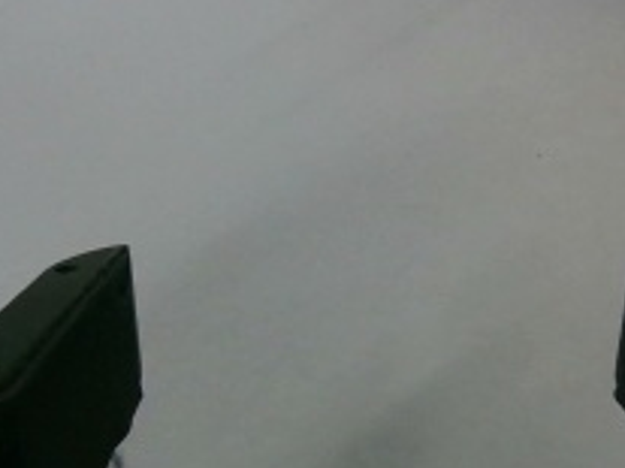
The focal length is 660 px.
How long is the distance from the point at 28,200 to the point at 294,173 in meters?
0.08

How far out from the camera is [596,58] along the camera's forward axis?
202 mm

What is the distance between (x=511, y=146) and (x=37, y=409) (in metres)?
0.15

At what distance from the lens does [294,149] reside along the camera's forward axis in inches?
7.83

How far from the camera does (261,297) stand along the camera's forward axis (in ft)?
0.57

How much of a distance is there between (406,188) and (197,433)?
86 millimetres

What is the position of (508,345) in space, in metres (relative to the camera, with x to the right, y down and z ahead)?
(0.047, 0.027, 0.157)

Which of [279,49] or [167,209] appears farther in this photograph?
[279,49]

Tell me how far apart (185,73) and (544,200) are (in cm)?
12.5

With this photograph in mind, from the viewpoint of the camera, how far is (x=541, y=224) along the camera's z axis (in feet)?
0.57

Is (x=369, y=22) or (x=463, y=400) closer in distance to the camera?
(x=463, y=400)

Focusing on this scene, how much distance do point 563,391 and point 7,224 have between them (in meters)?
0.16

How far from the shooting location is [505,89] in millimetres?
201

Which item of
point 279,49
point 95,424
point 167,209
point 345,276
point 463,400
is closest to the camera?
point 95,424

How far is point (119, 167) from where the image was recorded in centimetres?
20.5

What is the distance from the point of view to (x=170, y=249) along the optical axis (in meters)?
0.19

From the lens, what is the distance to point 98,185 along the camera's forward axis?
0.20 metres

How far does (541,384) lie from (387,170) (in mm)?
73

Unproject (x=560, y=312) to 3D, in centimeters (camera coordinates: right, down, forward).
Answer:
(6.1, 1.9, 15.9)

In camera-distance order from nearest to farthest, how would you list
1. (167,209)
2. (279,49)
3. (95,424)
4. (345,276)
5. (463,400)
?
(95,424), (463,400), (345,276), (167,209), (279,49)

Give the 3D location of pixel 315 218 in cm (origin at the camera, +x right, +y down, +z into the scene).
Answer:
(0.1, -0.4, 18.4)

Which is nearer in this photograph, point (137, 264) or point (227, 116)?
point (137, 264)

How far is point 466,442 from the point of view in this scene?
0.479 feet
